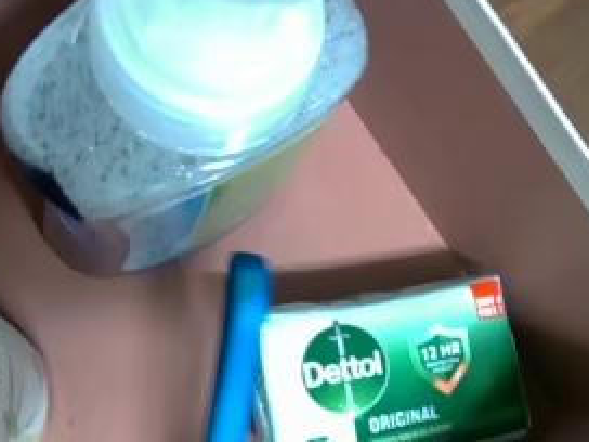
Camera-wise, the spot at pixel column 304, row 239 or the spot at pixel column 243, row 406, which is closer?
the spot at pixel column 243, row 406
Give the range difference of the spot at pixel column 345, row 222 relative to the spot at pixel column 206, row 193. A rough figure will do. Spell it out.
four inches
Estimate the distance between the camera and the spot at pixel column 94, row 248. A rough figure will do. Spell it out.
seven inches
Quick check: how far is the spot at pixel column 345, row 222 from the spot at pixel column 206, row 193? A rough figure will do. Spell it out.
four inches
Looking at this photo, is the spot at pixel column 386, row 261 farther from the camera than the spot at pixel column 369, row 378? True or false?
true
